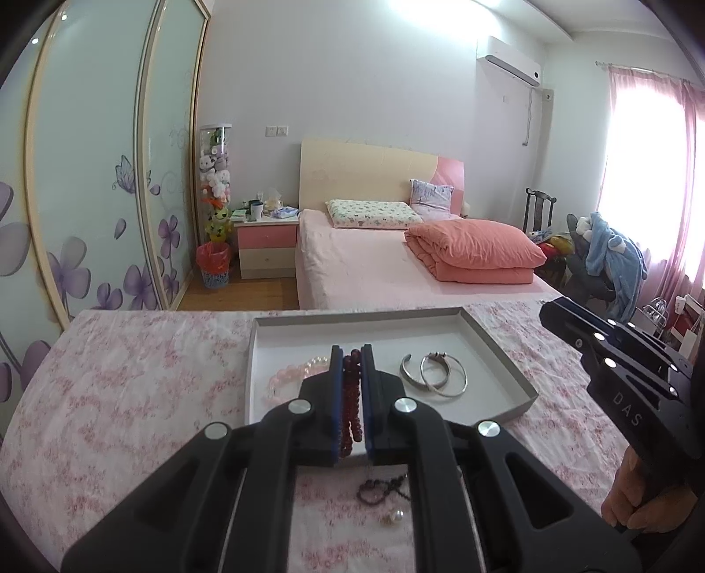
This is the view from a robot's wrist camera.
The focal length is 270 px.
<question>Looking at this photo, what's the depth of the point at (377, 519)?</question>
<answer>It's roughly 16.8 cm from the lens.</answer>
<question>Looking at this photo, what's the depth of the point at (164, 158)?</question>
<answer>It's roughly 124.6 cm from the lens.</answer>
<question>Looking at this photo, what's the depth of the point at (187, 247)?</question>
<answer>It's roughly 181.3 cm from the lens.</answer>
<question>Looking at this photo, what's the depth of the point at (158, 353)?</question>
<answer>It's roughly 30.2 cm from the lens.</answer>
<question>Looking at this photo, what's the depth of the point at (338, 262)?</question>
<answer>It's roughly 133.9 cm from the lens.</answer>
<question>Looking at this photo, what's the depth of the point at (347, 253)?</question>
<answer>It's roughly 144.2 cm from the lens.</answer>
